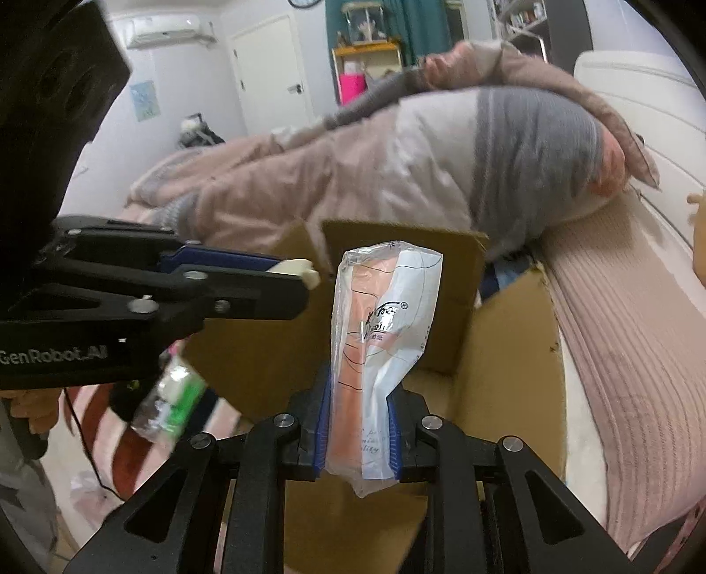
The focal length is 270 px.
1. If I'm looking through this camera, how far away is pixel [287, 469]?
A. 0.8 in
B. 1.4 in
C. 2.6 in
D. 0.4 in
C
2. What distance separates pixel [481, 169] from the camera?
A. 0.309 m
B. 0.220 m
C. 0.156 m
A
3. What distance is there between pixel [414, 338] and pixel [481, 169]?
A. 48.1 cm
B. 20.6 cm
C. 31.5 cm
C
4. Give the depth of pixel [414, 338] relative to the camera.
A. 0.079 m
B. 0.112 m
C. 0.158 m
B
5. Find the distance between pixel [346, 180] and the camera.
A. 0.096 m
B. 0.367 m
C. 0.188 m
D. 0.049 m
B
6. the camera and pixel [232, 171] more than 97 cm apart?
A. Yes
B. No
B
